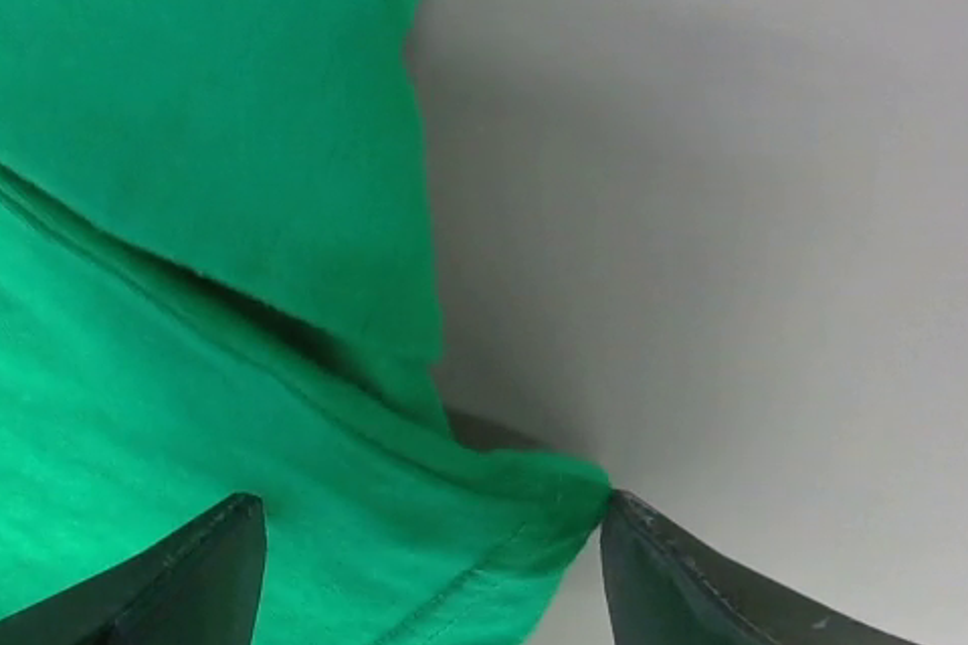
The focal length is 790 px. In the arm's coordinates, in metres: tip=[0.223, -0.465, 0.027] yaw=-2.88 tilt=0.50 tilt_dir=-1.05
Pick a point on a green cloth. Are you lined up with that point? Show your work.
Green cloth: pixel (35, 124)
Spot straight below the gripper: (429, 511)
Offset right in the image: about -0.059 m
Offset up in the image: about 0.070 m
Image right, in the arm's axes = (cos(yaw), sin(yaw)) = (cos(-2.88), sin(-2.88)) = (-0.966, -0.259)
Image up, in the arm's axes = (-sin(yaw), cos(yaw)) = (0.259, -0.966)
Move = offset right * image right + offset up * image up = -0.059 * (-0.966, -0.259) + 0.070 * (0.259, -0.966) = (0.075, -0.052) m
Target = tip + move = (0.223, -0.465) + (0.075, -0.052) = (0.298, -0.517) m
Length of the move = sqrt(0.075^2 + (-0.052)^2) = 0.091 m
Lined up (within 0.02 m)? 0.091 >= 0.02, so no
